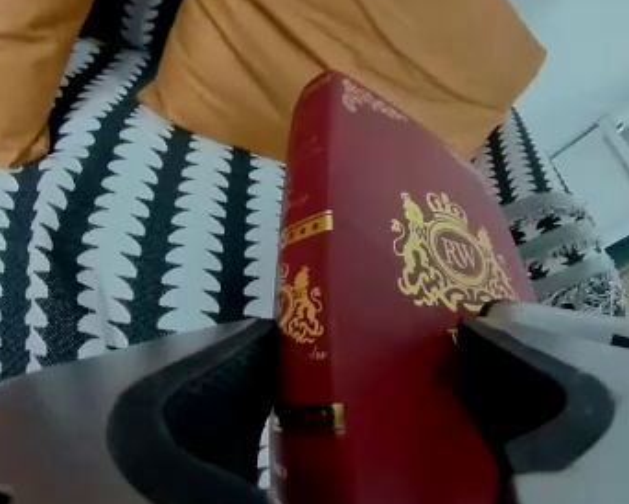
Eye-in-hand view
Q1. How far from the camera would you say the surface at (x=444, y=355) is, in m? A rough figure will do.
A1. Around 0.09 m.

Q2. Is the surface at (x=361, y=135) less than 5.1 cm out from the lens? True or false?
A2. false

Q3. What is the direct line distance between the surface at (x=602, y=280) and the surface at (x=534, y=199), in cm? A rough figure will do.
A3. It's about 18 cm.

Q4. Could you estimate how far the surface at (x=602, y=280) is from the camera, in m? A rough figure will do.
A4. Maybe 0.31 m.

